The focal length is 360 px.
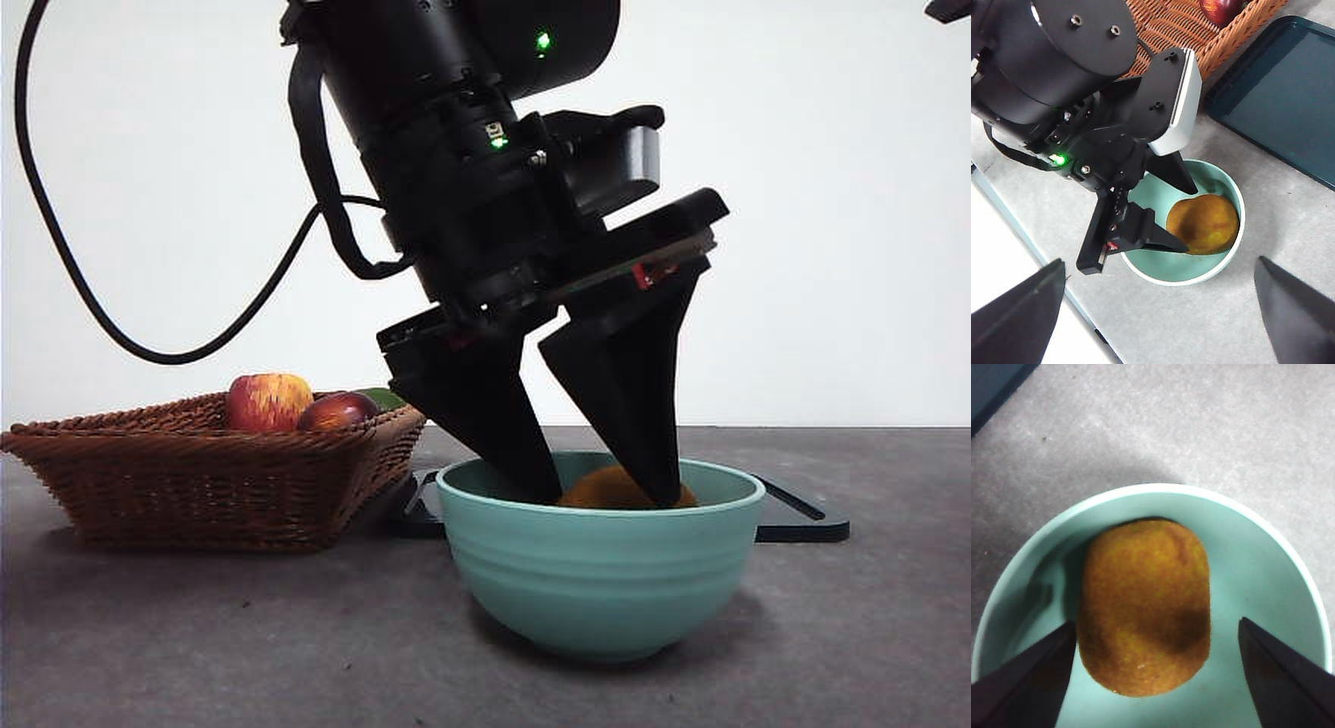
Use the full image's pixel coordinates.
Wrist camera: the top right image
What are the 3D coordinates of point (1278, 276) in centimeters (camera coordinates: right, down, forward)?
(3.6, 2.7, 10.4)

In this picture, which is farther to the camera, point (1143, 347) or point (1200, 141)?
point (1200, 141)

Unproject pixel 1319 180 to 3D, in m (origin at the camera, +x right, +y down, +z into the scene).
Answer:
(0.158, -0.001, 0.345)

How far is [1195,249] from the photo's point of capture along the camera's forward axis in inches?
12.59

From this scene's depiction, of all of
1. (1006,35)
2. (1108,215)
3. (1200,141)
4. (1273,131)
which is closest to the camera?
(1006,35)

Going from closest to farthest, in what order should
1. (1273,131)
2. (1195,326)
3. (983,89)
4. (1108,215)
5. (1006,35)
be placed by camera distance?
(1006,35)
(983,89)
(1108,215)
(1195,326)
(1273,131)

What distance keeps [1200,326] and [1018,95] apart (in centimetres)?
25.2

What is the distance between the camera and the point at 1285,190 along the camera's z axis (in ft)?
1.168

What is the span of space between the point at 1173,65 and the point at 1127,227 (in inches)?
4.46

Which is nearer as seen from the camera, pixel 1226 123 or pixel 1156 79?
pixel 1156 79

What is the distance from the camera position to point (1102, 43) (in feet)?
0.583

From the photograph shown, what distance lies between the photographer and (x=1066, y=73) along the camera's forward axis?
17.1 centimetres

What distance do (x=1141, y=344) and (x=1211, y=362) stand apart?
6.7cm

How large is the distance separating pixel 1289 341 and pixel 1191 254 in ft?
0.797

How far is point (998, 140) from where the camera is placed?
251 millimetres

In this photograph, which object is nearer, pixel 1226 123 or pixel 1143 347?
pixel 1143 347

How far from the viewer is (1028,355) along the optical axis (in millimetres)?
97

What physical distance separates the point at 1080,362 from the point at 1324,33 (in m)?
0.437

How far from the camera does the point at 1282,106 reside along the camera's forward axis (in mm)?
394

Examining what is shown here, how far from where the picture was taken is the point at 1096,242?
25.1 centimetres

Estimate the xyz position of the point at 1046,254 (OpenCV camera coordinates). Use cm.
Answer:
(-12.2, 8.3, 42.2)

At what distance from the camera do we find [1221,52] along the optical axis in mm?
411

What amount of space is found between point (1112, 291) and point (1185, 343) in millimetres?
91
